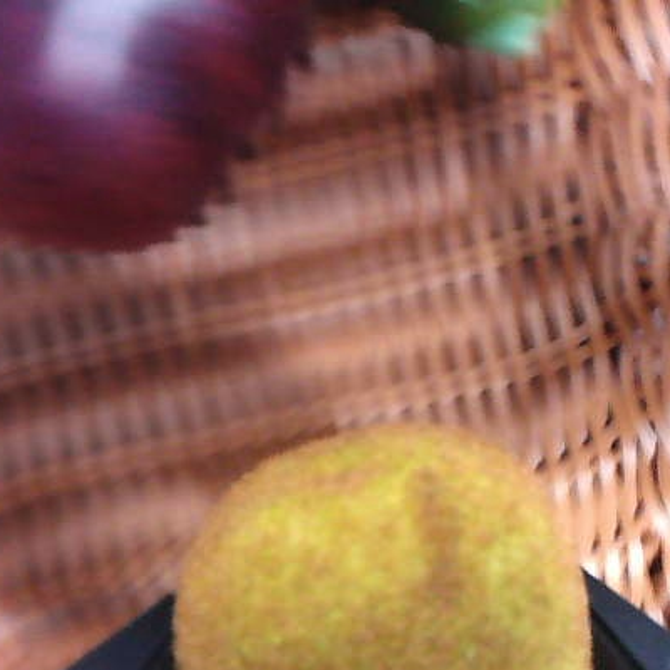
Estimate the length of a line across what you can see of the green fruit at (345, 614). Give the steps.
True size ≈ 4.8 cm
Endpoints: (176, 614), (585, 614)
Size in pixels = 585 − 176 = 409 px
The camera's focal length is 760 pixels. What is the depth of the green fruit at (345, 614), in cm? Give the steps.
Distance = focal length × true size / size in pixels = 760 × 4.8 / 409 = 8.9 cm
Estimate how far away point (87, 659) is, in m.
0.092
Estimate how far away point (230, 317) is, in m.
0.137
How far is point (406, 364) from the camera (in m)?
0.142
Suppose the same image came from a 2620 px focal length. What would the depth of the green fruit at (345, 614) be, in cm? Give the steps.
Distance = focal length × true size / size in pixels = 2620 × 4.8 / 409 = 30.7 cm
